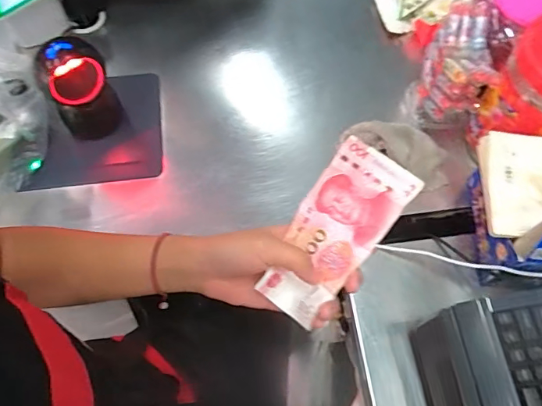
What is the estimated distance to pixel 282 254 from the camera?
0.349 meters

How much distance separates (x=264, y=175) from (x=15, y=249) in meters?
0.383

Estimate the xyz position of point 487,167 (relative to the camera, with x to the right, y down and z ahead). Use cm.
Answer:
(28.3, -4.6, 59.2)

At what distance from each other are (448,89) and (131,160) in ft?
1.595

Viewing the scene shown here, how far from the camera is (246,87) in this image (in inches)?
31.01

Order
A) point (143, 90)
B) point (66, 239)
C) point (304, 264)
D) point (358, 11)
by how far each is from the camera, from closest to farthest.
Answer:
1. point (304, 264)
2. point (66, 239)
3. point (143, 90)
4. point (358, 11)

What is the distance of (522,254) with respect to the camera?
54.2 cm

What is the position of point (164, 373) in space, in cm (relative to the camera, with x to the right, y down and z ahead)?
(-11.9, 19.1, 50.7)

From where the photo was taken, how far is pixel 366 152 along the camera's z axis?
37.7 centimetres

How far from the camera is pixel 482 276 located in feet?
2.075

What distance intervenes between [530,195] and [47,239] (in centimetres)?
55.4

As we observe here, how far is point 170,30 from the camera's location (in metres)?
0.841

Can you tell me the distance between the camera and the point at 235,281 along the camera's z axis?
14.54 inches

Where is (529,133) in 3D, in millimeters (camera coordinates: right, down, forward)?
(347, -93, 608)

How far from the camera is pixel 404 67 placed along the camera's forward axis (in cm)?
80.4

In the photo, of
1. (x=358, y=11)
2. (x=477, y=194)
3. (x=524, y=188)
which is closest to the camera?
(x=524, y=188)

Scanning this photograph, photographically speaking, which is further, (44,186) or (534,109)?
(44,186)

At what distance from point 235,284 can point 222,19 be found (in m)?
0.627

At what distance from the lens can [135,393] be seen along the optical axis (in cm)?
43.9

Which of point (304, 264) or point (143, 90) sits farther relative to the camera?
point (143, 90)

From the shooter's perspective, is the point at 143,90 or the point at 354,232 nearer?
the point at 354,232

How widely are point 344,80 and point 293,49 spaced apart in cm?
10.8

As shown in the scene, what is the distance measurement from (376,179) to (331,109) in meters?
0.420
